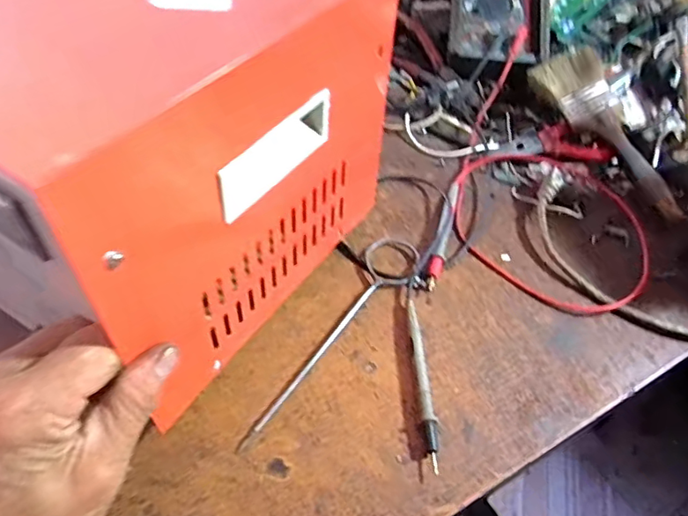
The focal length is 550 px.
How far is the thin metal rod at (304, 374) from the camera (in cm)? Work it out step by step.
Edges: (375, 283), (238, 452)
Real size across the view ≈ 15.0 cm
Apparent size = √((375 − 238)² + (452 − 283)²) = 218 px
Depth = focal length × real size ÷ apparent size = 550 × 15.0 ÷ 218 = 37.8 cm
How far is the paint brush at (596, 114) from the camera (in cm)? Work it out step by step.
Edges: (579, 47), (671, 220)
Real size across the view ≈ 19.1 cm
Apparent size = √((671 − 579)² + (220 − 47)²) = 196 px
Depth = focal length × real size ÷ apparent size = 550 × 19.1 ÷ 196 = 53.6 cm
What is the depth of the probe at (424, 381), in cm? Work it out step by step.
Edges: (406, 291), (437, 474)
Real size across the view ≈ 12.8 cm
Apparent size = √((437 − 406)² + (474 − 291)²) = 186 px
Depth = focal length × real size ÷ apparent size = 550 × 12.8 ÷ 186 = 37.8 cm
